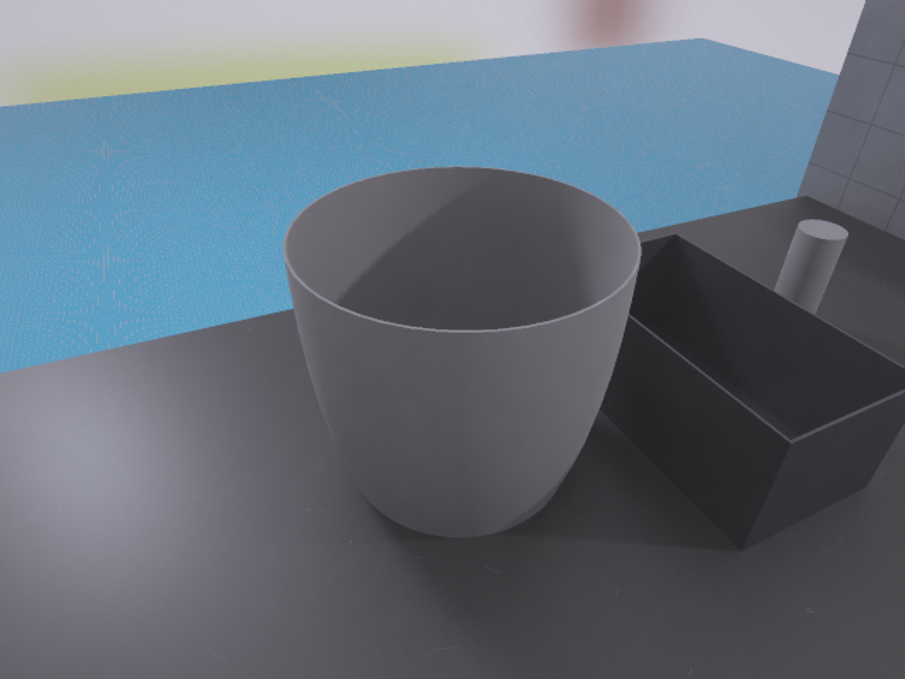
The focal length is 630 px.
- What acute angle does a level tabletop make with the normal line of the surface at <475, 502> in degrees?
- 11°
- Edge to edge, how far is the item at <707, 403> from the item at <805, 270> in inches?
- 3.4 inches
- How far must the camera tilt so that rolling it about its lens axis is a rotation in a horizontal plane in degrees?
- 54°
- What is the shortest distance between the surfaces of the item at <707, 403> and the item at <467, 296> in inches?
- 0.8 inches
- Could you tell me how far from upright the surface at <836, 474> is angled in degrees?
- 0°
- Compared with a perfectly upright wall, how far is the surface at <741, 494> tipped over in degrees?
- 0°
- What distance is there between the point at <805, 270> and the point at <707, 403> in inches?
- 8.5 inches
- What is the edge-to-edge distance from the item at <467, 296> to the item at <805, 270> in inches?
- 8.4 inches
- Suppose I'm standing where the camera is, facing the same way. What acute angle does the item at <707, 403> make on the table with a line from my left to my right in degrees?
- 64°
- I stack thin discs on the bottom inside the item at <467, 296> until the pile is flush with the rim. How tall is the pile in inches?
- 6.1 inches
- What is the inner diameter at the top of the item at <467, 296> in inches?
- 6.9 inches
